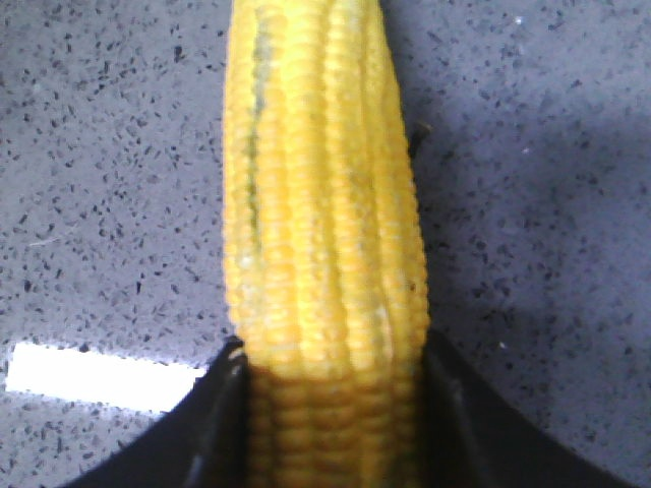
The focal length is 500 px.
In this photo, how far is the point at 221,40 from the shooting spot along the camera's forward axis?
6.30 inches

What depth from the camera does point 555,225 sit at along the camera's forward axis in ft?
0.483

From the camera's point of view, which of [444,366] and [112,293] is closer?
[444,366]

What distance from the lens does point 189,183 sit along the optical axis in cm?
15.5

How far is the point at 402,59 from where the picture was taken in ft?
0.513

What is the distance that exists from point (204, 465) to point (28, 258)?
0.118 meters

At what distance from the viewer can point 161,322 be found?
0.494 feet

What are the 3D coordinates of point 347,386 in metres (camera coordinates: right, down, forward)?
(0.003, 0.028, 0.091)

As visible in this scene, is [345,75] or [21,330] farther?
[21,330]

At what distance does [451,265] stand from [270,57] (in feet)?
0.258

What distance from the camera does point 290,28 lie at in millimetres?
110

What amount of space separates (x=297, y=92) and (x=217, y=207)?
0.191 ft

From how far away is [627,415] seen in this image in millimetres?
140

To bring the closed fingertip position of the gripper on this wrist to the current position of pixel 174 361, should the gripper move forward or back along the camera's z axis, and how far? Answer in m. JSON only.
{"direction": "forward", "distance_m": 0.032}

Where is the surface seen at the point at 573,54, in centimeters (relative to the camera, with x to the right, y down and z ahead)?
(7.4, -5.5, 15.3)

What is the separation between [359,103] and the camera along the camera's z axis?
0.363 ft

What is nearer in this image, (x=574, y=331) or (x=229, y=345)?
(x=229, y=345)

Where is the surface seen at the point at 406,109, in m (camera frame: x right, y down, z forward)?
(0.024, -0.038, 0.154)

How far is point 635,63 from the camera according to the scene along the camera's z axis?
5.98 inches

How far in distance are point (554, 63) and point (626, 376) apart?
94 mm

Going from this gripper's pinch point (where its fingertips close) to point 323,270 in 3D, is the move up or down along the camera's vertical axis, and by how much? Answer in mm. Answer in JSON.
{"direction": "up", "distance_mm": 25}

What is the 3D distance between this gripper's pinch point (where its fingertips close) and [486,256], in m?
0.060

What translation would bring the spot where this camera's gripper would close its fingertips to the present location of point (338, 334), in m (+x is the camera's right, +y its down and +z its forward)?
(0.001, -0.013, -0.025)

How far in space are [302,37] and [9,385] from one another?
0.133m

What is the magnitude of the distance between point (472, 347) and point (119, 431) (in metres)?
0.106
